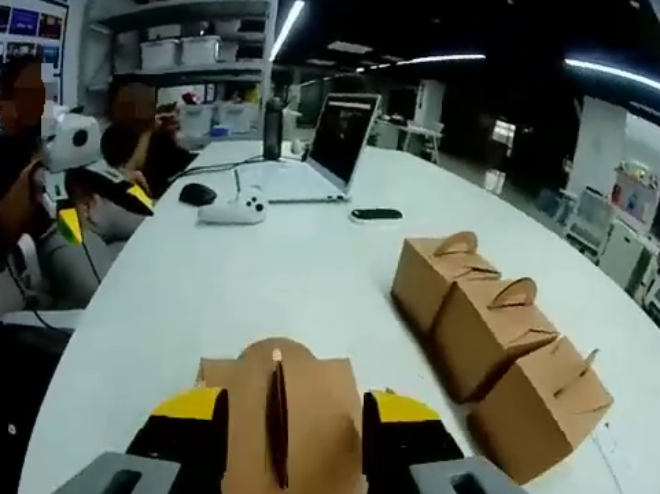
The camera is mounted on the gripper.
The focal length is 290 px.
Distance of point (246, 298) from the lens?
That's 13.4 inches.

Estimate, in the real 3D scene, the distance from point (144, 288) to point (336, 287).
The distance is about 10.2 inches.

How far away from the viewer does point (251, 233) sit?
19.3 inches from the camera.

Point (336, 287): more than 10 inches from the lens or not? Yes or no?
yes

